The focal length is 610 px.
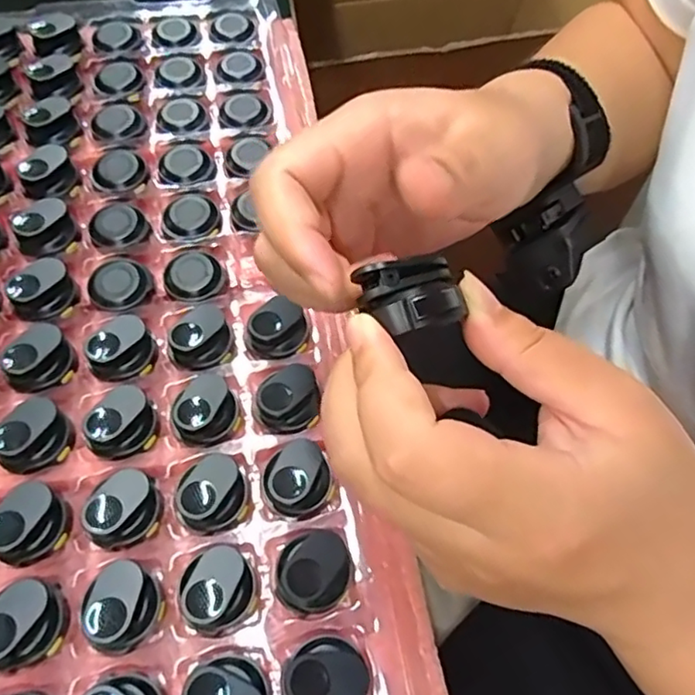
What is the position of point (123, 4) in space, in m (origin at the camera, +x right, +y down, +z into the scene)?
(-0.146, -0.224, 0.399)

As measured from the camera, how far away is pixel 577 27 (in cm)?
35.5

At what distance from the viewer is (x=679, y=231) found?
0.856 feet

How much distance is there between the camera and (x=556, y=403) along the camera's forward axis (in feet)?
0.559

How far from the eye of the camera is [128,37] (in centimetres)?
38.5

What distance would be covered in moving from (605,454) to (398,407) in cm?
5.5

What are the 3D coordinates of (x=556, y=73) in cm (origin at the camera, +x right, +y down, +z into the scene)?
(9.3, -12.1, 27.2)

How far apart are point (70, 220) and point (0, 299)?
0.171 ft

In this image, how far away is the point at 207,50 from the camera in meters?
0.384

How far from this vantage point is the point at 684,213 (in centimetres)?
25.7

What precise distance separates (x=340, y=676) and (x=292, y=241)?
0.156m

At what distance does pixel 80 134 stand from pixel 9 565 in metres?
0.236

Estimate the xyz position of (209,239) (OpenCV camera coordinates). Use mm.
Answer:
(-72, -56, 319)

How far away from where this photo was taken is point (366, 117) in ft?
0.637

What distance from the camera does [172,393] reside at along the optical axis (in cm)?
27.5

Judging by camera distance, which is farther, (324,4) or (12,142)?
(324,4)

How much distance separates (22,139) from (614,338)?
35.6 centimetres

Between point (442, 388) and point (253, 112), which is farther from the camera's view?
point (253, 112)

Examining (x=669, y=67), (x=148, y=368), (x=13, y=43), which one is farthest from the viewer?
(x=13, y=43)

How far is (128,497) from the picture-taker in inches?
9.58

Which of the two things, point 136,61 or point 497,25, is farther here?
point 497,25

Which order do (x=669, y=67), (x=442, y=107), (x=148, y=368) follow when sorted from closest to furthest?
(x=442, y=107) → (x=148, y=368) → (x=669, y=67)

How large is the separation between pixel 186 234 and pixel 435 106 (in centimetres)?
16.5
